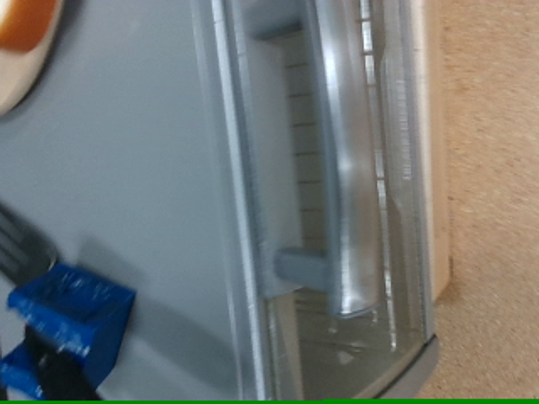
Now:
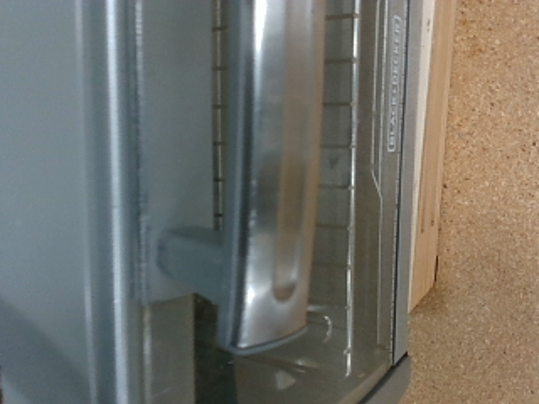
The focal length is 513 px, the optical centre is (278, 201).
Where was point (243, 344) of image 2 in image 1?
[345, 311]
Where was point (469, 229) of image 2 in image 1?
[473, 232]
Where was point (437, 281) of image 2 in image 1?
[452, 277]
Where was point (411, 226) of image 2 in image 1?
[428, 233]
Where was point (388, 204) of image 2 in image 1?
[408, 218]
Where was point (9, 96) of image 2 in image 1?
[163, 174]
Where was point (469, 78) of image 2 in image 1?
[458, 111]
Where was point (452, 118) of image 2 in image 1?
[449, 143]
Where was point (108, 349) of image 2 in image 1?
[246, 330]
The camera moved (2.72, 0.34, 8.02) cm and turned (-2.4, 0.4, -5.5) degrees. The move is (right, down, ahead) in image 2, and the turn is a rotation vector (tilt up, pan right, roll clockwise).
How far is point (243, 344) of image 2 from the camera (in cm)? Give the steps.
In image 1: (345, 311)
Lens distortion: small
Corrected for the turn = (345, 311) rotated by (2.4, -0.4, 5.5) degrees = (331, 294)
Shift in x = 331 − 243 = 88 px
Pixels from centre = 331 − 278 = 53 px
Depth = (focal length × move right − pixels from centre × move ahead) ÷ shift = (513 × 2.72 − 53 × 8.02) ÷ 88 = (1395.36 − 425.06) ÷ 88 = 970.3 ÷ 88 = 11.0 cm
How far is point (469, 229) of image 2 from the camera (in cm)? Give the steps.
In image 1: (473, 232)
Lens distortion: small
Corrected for the turn = (473, 232) rotated by (2.4, -0.4, 5.5) degrees = (466, 229)
Shift in x = 466 − 469 = -3 px, too small to triangulate
Estimated depth ≈ 33.2 cm
